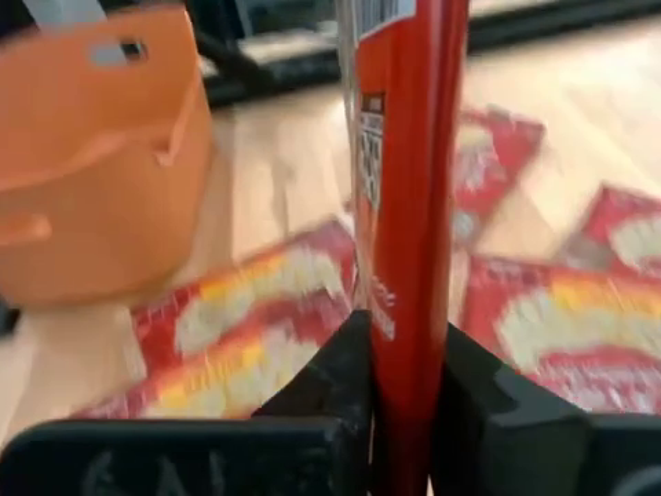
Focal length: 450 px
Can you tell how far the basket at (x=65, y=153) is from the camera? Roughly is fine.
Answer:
46cm
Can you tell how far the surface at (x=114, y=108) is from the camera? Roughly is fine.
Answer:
47cm
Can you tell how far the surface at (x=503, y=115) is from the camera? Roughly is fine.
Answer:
39cm
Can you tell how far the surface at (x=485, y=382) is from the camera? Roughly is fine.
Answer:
7cm
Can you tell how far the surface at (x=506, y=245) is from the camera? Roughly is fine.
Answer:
30cm
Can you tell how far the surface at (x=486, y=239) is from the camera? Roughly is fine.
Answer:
31cm
